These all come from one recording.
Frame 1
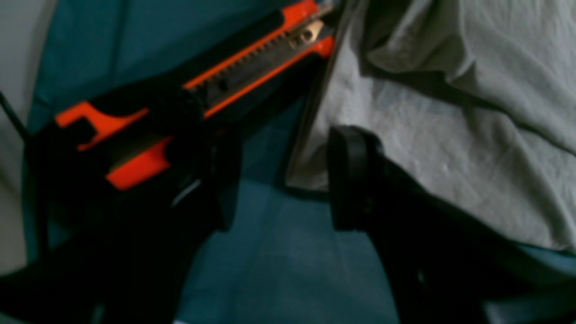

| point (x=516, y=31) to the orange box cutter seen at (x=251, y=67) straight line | 7.6 inches |
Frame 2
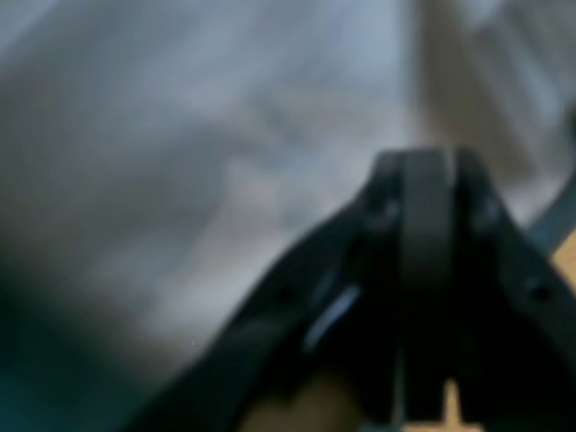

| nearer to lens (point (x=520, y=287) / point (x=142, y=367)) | point (x=520, y=287) |
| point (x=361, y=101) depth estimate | 7.9 inches |
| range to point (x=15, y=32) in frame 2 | 7.5 inches |
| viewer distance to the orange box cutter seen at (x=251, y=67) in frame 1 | 4.5 inches |
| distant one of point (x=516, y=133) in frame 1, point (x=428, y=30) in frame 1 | point (x=516, y=133) in frame 1 |
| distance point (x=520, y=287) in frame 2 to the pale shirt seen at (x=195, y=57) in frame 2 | 5.5 inches |
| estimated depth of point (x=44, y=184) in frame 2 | 7.4 inches |
